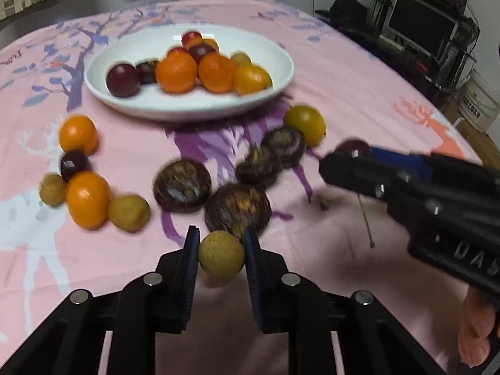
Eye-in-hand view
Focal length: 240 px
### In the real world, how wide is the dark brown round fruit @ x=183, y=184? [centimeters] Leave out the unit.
4.0

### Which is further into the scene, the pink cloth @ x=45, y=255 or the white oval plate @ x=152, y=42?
white oval plate

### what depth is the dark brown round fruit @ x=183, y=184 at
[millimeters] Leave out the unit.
164

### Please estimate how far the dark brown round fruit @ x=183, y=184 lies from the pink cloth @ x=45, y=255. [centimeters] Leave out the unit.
11.9

